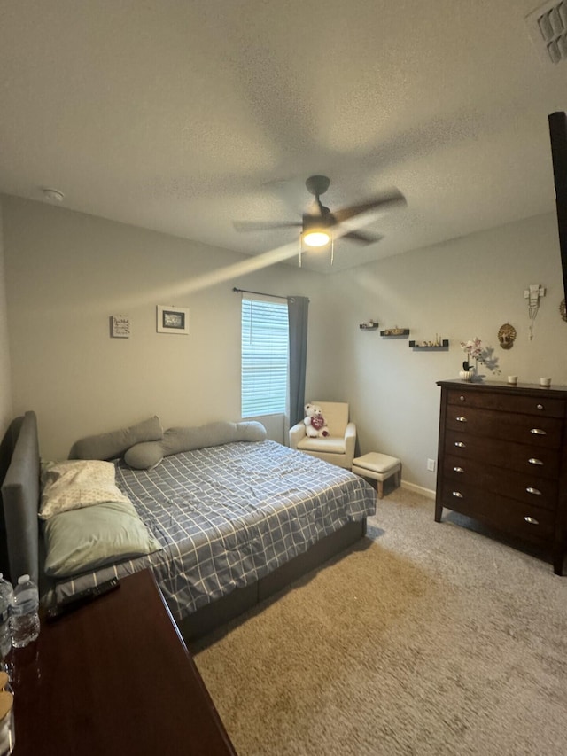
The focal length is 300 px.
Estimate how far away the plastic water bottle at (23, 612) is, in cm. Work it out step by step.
Opposite edges: (23, 575), (25, 646)
Actual size ≈ 20.9 cm
Size in pixels = √((25 − 23)² + (646 − 575)²) = 71 px
Depth = focal length × actual size / size in pixels = 300 × 20.9 / 71 = 88.3 cm
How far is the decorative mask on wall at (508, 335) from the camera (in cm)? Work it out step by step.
Opposite edges: (507, 323), (507, 350)
Actual size ≈ 24.1 cm
Size in pixels = 350 − 323 = 27 px
Depth = focal length × actual size / size in pixels = 300 × 24.1 / 27 = 267.8 cm
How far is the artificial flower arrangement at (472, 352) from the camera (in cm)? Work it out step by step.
Opposite edges: (473, 337), (476, 369)
Actual size ≈ 29.8 cm
Size in pixels = √((476 − 473)² + (369 − 337)²) = 32 px
Depth = focal length × actual size / size in pixels = 300 × 29.8 / 32 = 279.4 cm
